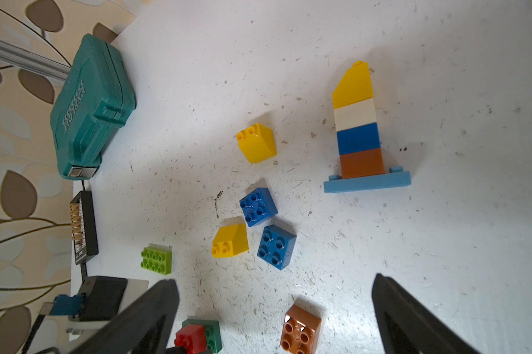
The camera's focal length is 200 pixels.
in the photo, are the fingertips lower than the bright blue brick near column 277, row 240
yes
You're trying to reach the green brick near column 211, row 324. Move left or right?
left
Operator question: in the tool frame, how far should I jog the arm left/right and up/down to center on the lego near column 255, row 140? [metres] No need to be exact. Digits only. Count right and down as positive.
[-0.02, -0.02]
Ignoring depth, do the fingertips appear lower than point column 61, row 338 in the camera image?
no
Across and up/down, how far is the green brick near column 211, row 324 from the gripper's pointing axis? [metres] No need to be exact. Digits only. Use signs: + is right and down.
[-0.08, 0.19]
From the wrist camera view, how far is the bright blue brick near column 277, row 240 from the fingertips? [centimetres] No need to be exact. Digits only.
11
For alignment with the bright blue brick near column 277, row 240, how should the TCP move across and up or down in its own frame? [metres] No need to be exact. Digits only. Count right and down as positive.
[0.01, 0.06]
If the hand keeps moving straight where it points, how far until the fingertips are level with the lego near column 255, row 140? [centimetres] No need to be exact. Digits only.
15
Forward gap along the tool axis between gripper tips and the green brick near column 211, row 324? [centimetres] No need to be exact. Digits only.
9
